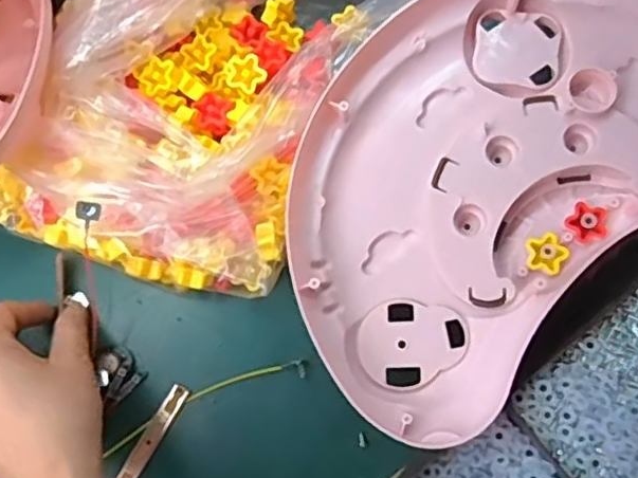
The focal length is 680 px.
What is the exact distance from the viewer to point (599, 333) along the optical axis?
40.3cm

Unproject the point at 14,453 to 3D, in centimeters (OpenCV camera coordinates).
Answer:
(-15.5, 11.0, 35.7)

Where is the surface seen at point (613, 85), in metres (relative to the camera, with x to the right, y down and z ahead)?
(0.189, -0.099, 0.429)

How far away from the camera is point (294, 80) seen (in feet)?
1.459

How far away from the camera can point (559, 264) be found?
423 millimetres

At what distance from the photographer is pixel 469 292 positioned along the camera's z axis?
0.414 metres

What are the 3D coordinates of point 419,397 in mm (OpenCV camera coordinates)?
(59, 93, 397)

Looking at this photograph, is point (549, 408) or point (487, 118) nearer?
point (549, 408)

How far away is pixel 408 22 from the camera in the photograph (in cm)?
44.2

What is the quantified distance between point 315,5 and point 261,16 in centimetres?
4.6

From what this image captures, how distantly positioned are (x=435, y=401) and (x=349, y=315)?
0.072 metres

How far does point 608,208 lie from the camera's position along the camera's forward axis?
0.429 metres

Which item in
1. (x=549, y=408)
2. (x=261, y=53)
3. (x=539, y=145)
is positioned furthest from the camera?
(x=261, y=53)

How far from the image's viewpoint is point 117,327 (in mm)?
461

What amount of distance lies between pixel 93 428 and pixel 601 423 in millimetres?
289

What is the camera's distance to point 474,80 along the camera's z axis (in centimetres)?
44.8

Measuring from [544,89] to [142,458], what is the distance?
0.353m

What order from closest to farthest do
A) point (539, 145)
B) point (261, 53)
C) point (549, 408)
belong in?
point (549, 408), point (539, 145), point (261, 53)

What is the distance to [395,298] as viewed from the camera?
418 mm

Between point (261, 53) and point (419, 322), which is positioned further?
point (261, 53)

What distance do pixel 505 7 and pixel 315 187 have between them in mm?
186

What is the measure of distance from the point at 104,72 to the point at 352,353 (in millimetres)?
241

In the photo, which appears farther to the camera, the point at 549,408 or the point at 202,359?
the point at 202,359
